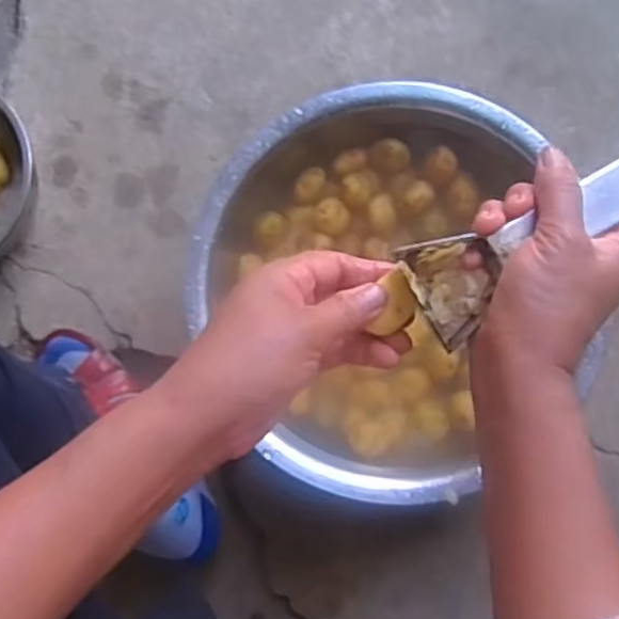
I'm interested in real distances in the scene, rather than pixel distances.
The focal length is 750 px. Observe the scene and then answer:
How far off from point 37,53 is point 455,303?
57.8 centimetres

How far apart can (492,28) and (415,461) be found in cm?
44.5

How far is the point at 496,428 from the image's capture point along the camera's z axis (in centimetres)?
36.8

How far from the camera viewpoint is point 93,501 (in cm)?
31.8

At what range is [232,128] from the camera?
0.749 m

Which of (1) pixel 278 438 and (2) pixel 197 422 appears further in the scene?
(1) pixel 278 438

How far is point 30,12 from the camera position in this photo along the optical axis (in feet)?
2.567

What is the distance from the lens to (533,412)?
1.157 ft

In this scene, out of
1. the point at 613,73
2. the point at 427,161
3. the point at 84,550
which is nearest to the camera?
the point at 84,550

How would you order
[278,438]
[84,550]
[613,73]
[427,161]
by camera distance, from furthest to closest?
1. [613,73]
2. [427,161]
3. [278,438]
4. [84,550]

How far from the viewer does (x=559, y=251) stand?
0.360 meters

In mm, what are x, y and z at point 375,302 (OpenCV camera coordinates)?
(34, -4, 383)

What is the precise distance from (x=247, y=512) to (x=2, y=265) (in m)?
0.334

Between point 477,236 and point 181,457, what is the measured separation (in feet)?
0.605

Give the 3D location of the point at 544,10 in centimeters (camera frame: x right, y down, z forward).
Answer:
(24.3, -30.9, 75.8)

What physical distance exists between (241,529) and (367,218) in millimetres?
308

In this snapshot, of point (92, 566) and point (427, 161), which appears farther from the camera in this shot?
point (427, 161)

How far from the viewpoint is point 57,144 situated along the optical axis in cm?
75.4

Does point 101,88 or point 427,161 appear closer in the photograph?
point 427,161

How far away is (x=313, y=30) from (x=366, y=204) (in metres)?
0.220

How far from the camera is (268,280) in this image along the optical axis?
0.364m

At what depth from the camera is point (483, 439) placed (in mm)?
378

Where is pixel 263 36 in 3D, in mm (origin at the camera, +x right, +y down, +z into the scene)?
(-47, -280, 766)
